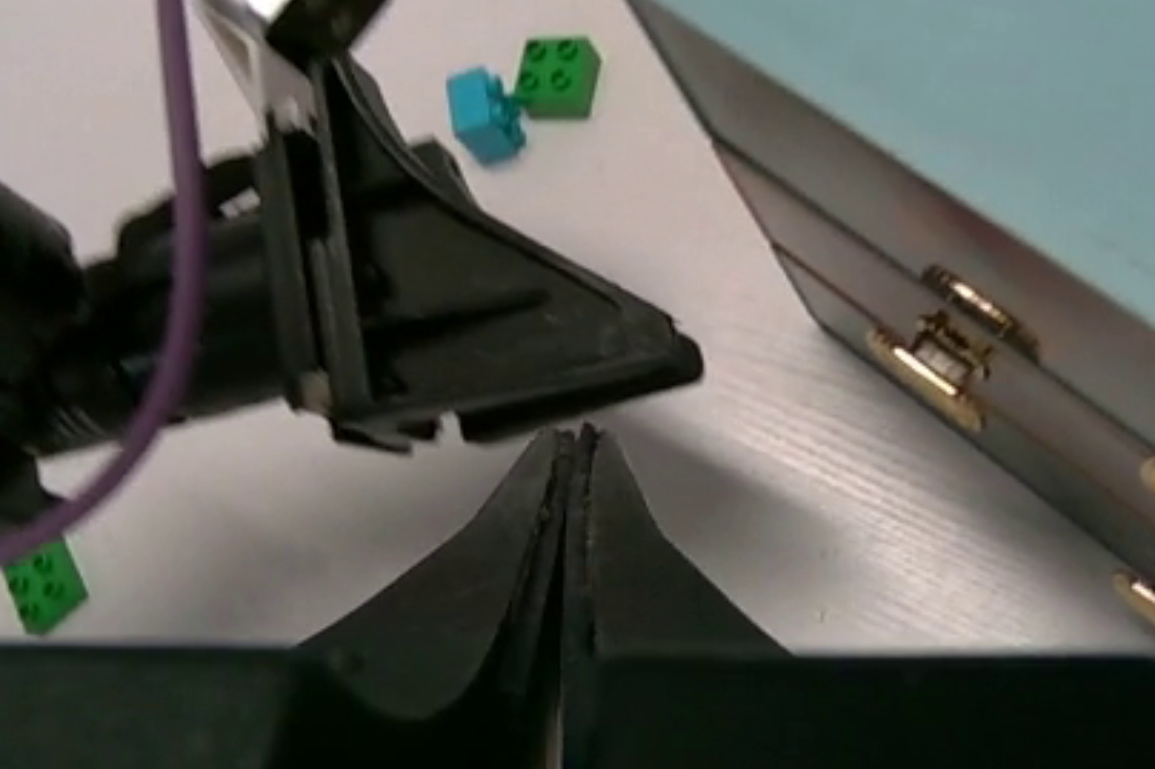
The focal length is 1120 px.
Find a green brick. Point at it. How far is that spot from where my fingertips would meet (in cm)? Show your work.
Where the fingertips would meet: at (579, 456), depth ≈ 14.9 cm
Green brick: at (558, 70), depth ≈ 51.2 cm
Ahead = object depth − fingertip depth = 51.2 − 14.9 = 36.3 cm
Right of the fingertips ≈ -2.5 cm
Down from the fingertips ≈ -13.6 cm
Distance = √(ahead² + right² + down²) = √(36.3² + (-2.5)² + (-13.6)²) = 38.8 cm
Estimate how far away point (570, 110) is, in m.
0.52
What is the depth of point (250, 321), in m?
0.31
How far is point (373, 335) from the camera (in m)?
0.29
